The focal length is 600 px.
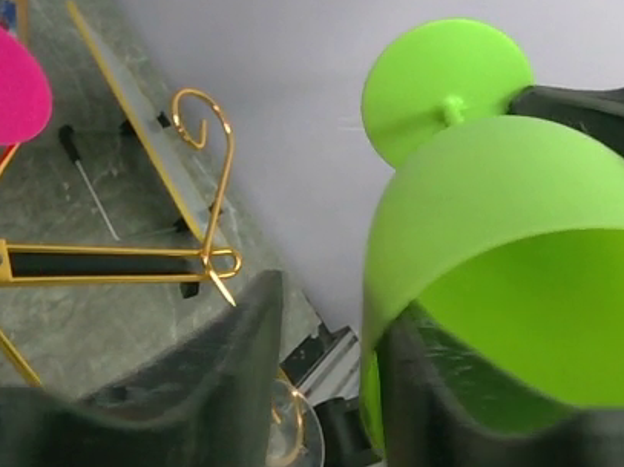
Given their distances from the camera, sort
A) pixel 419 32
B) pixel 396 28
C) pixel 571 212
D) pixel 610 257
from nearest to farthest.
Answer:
1. pixel 571 212
2. pixel 610 257
3. pixel 419 32
4. pixel 396 28

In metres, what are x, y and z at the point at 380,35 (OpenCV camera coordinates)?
(0.094, -0.269, 0.802)

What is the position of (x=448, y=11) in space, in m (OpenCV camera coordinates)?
(0.176, -0.287, 0.756)

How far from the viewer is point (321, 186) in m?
0.903

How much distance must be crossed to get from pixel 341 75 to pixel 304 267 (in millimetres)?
303

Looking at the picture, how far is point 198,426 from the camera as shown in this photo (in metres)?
0.065

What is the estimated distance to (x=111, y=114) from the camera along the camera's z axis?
79.4 cm

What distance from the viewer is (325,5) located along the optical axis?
821 mm

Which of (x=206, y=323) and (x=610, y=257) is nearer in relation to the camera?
(x=610, y=257)

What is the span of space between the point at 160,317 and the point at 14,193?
202mm

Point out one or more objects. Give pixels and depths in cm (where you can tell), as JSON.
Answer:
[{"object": "green bowl", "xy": [564, 280], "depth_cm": 17.7}, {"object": "curled hook", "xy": [226, 169]}]

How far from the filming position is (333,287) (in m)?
0.943

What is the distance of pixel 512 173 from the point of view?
0.130 m

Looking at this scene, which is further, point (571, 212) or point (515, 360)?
point (515, 360)

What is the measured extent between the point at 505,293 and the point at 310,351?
70.6 cm

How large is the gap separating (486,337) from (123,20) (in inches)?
35.30

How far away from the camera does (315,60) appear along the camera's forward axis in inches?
33.51

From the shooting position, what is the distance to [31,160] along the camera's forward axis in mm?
661
